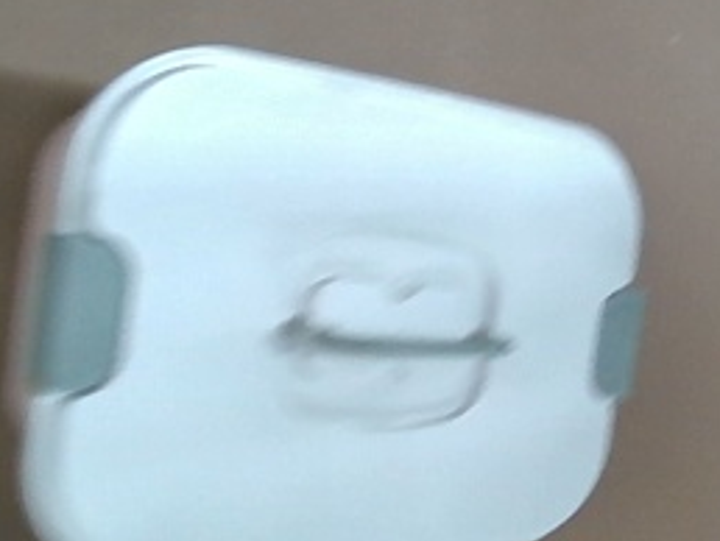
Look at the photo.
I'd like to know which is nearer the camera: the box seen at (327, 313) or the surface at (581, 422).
the box seen at (327, 313)
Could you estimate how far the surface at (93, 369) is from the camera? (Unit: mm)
roughly 456mm
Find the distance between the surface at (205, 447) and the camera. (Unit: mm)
roughly 489mm
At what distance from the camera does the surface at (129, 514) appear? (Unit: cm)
roughly 47.7cm
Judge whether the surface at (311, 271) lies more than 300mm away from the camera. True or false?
true
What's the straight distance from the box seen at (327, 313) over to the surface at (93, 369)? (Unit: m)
roughly 0.110m
